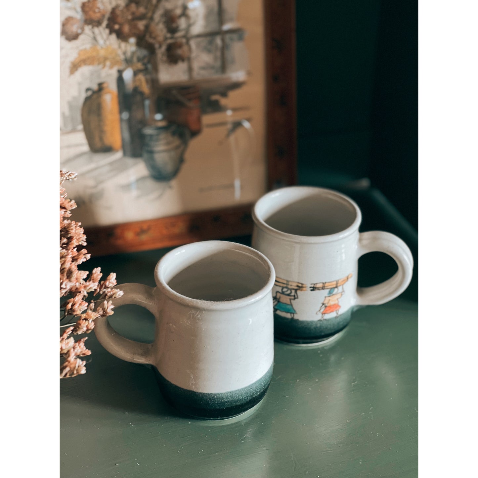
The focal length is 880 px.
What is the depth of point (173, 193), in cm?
77.5
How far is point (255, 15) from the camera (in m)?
0.747
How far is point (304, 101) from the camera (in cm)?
84.6
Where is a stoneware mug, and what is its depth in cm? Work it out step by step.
Pixel: (205, 328)
Edge pixels: (203, 417), (206, 241)
Apparent size = sqrt((206 - 203)**2 + (417 - 241)**2) = 176 px
Actual size ~ 12.3 cm
Depth = focal length * actual size / apparent size = 880 * 12.3 / 176 = 61.5 cm
